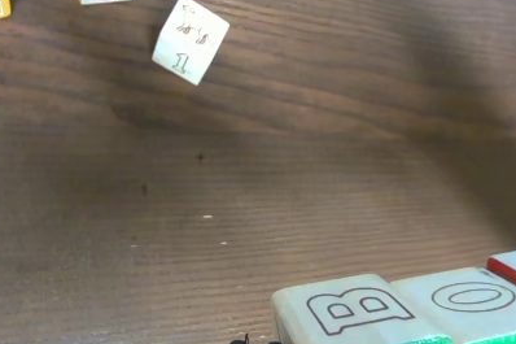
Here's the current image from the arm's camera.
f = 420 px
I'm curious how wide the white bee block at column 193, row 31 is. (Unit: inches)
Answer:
About 1 in, judging by the image.
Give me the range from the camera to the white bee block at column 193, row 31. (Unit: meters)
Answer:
It's about 0.23 m away.
